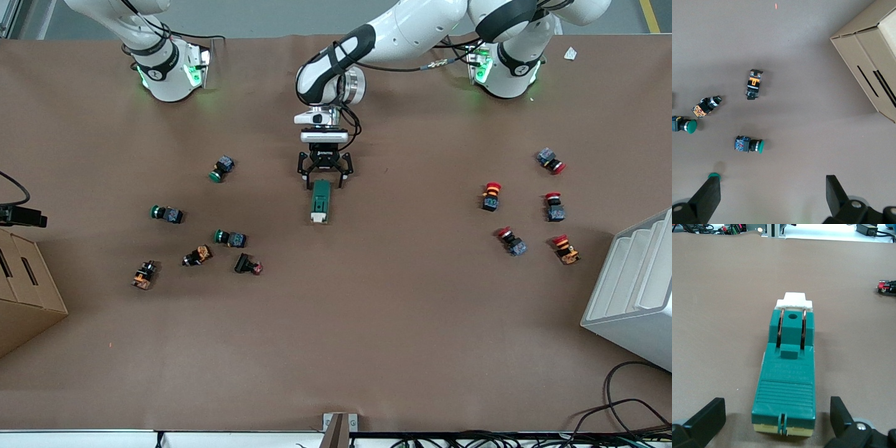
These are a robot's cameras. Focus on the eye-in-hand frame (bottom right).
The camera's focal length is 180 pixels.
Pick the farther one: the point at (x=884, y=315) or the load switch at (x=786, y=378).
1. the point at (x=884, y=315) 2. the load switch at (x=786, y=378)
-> 1
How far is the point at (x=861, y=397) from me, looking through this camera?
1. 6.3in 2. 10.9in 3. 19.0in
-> 1
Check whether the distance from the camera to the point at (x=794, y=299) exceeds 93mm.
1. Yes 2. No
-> 1
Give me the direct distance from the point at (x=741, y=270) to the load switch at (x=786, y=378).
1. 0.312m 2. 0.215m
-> 1
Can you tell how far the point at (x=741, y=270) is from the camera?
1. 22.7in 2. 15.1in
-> 2
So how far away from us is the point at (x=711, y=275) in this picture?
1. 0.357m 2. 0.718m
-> 1
